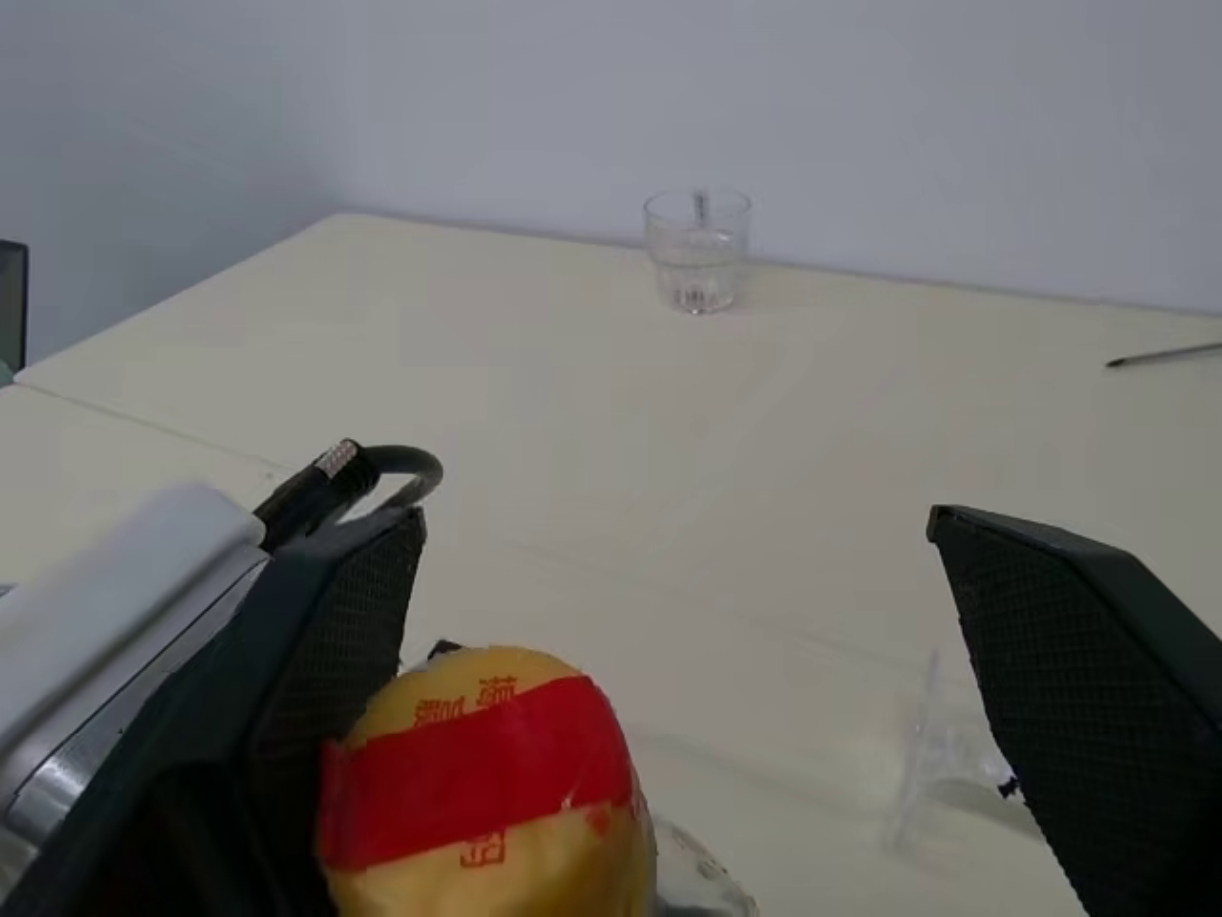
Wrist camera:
> Estimate how far from the lens the red label strip is.
[A] 4.2 centimetres [B] 2.6 centimetres [C] 6.8 centimetres
[C] 6.8 centimetres
> The red label strip: how long?
[A] 1.5 centimetres [B] 2.8 centimetres
[B] 2.8 centimetres
> The red label strip — how wide is it in reality in cm?
1.1 centimetres
